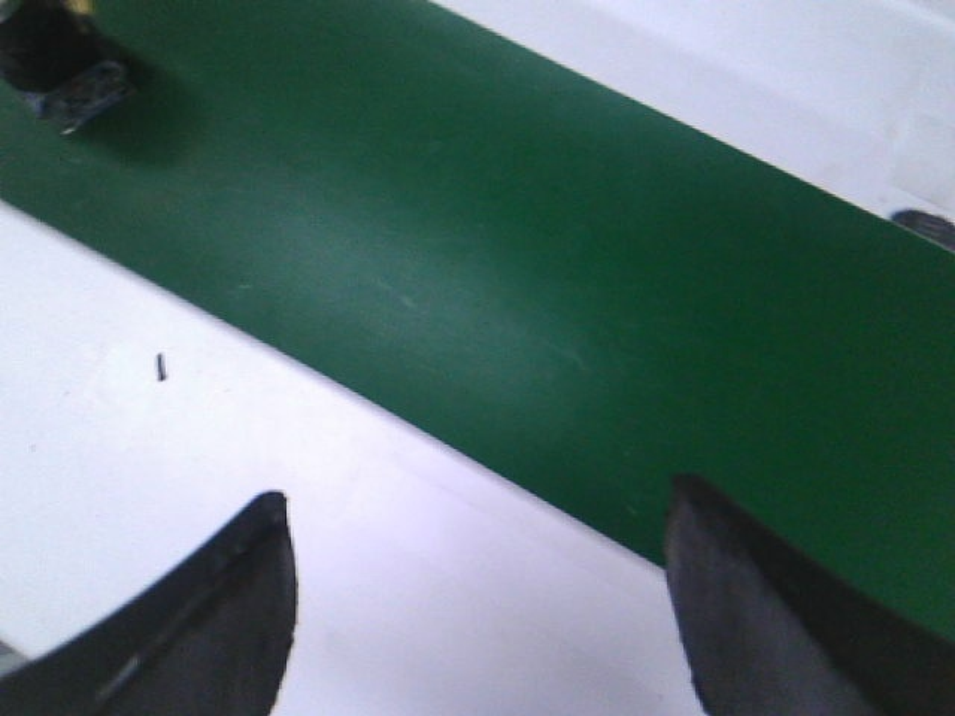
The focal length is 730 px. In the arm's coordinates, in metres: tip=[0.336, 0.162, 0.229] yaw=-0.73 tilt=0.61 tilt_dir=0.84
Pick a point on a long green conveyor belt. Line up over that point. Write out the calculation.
Long green conveyor belt: pixel (585, 291)
Spot straight below the gripper: (491, 532)
Error right in the picture ≈ 0.036 m
Error up in the picture ≈ 0.084 m
Picture right, in the arm's axes = (cos(yaw), sin(yaw)) = (cos(-0.73), sin(-0.73)) = (0.745, -0.667)
Picture up, in the arm's axes = (-sin(yaw), cos(yaw)) = (0.667, 0.745)
Move = error right × picture right + error up × picture up = 0.036 × (0.745, -0.667) + 0.084 × (0.667, 0.745) = (0.083, 0.039) m
Goal = tip + move = (0.336, 0.162) + (0.083, 0.039) = (0.419, 0.201) m
Length of the move = √(0.083² + 0.039²) = 0.092 m
Already lined up (within 0.02 m)? 0.092 ≥ 0.02, so no
